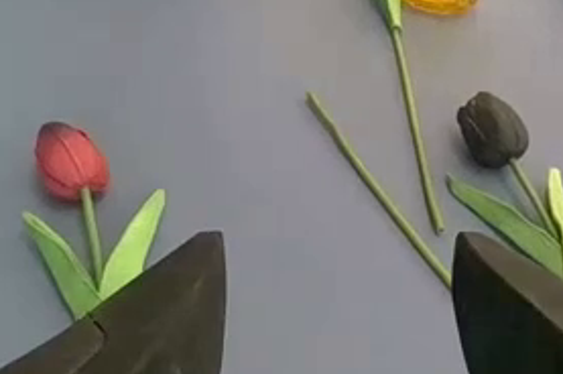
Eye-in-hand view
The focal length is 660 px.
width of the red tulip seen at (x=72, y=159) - 3.2 cm
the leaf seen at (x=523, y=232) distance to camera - 35.3 cm
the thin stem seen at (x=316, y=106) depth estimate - 42.2 cm
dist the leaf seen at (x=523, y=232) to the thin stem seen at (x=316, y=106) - 14.7 cm
